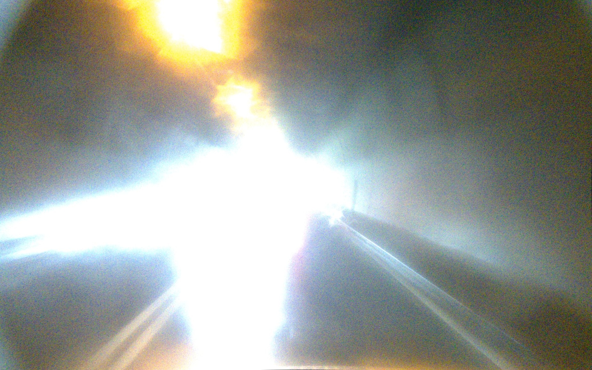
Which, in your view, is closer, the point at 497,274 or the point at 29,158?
the point at 497,274

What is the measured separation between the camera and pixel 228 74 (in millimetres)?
16010

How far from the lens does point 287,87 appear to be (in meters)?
19.2

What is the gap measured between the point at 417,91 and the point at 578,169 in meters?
6.96

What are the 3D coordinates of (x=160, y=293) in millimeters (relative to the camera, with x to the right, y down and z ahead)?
(-1900, 1441, 6726)

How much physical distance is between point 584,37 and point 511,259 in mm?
3384

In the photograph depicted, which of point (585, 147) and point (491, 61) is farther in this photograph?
point (491, 61)

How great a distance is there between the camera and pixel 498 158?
8657mm

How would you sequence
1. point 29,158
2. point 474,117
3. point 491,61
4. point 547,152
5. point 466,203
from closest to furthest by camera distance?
1. point 547,152
2. point 491,61
3. point 474,117
4. point 466,203
5. point 29,158

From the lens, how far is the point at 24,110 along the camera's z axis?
1246 centimetres

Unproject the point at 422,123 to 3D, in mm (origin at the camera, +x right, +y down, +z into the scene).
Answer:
(3295, -1501, 13483)

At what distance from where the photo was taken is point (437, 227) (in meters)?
11.8

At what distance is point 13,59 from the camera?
453 inches

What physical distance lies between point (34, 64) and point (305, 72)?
8107 mm

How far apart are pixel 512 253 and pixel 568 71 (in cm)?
282

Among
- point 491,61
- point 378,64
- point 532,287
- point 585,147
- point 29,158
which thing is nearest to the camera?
point 585,147

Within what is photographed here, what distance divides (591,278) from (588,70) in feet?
7.73

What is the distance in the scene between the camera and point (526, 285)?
6818 millimetres

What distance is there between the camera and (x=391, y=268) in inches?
365

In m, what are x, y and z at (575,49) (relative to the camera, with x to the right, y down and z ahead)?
(3.43, -1.58, 6.22)

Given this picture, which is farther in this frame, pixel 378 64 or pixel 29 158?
pixel 378 64

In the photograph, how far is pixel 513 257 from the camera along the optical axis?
302 inches

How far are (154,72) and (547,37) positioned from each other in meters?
12.4
